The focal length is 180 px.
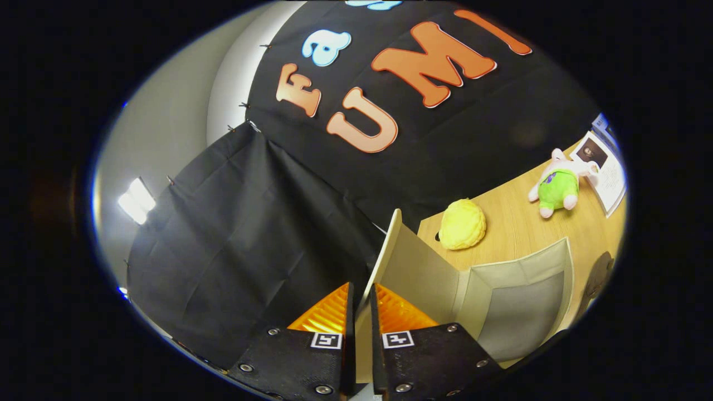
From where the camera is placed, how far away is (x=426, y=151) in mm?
641

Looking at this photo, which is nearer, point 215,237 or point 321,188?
point 215,237

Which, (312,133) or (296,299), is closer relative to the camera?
(296,299)

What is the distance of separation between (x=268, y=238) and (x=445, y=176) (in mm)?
852

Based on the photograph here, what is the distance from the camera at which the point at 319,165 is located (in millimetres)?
969

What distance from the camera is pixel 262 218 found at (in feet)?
2.62

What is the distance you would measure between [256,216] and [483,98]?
1.09m

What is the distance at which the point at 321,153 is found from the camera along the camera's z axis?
88.9 centimetres

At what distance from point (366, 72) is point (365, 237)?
2.949 feet

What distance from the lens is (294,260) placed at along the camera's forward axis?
31.09 inches

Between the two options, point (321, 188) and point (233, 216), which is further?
point (321, 188)

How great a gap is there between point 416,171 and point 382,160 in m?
0.15

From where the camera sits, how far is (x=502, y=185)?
53.4cm

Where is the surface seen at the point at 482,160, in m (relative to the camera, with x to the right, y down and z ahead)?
(0.447, -0.201, 0.551)

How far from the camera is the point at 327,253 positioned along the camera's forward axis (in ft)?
2.89

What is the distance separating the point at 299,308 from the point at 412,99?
3.617 ft

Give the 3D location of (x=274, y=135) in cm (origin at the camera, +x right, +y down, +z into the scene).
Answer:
(-52.1, -50.3, 93.2)

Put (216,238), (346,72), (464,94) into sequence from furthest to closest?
(216,238) > (346,72) > (464,94)

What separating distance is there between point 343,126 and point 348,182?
0.36 m

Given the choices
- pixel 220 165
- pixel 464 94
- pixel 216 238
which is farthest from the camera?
pixel 220 165

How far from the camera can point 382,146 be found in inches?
28.03

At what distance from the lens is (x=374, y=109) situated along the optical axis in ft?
1.96

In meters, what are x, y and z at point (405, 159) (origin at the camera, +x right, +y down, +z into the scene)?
(0.182, -0.230, 0.710)
